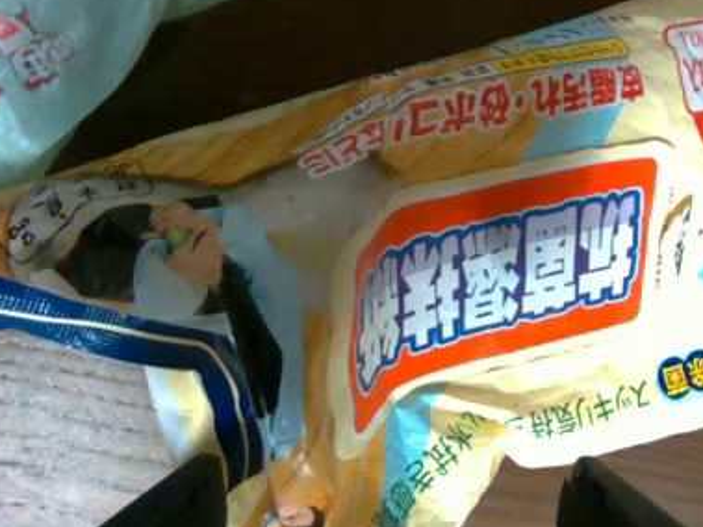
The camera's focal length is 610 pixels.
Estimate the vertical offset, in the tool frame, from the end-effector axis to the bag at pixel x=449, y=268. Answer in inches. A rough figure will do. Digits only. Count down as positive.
-1

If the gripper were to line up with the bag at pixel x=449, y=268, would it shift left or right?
right

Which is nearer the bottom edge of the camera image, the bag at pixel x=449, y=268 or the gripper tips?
the gripper tips

